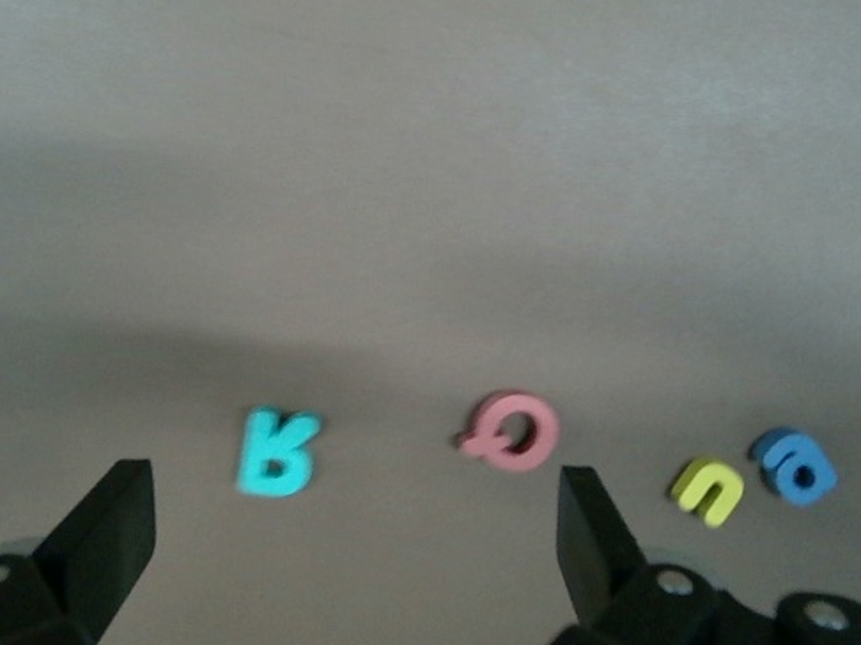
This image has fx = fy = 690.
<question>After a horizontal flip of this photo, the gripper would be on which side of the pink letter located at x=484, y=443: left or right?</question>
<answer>Right</answer>
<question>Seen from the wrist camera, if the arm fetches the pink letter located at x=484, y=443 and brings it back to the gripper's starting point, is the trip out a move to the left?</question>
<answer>No</answer>
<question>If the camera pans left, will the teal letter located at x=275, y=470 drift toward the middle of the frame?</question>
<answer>Yes</answer>
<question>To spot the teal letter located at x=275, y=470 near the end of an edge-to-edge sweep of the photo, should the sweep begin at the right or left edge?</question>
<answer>Right</answer>
